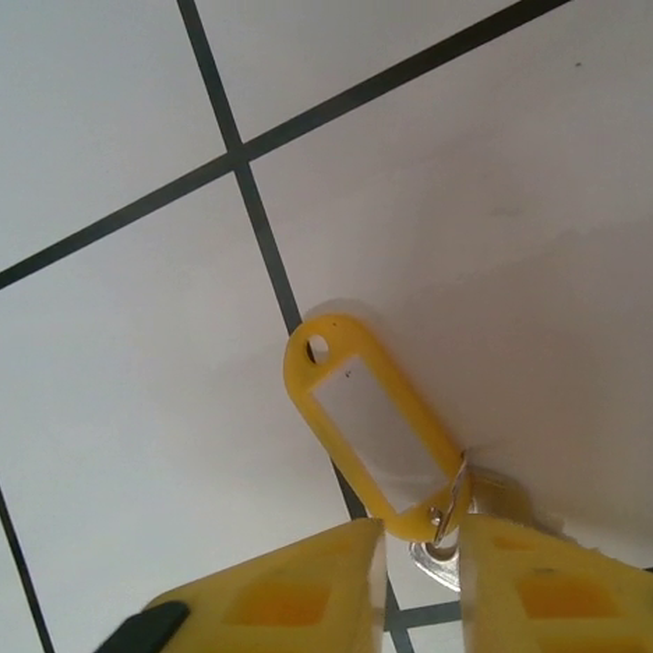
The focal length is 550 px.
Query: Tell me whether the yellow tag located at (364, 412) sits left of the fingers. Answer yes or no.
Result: Yes.
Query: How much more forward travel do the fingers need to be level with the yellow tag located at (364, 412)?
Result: 23 mm.
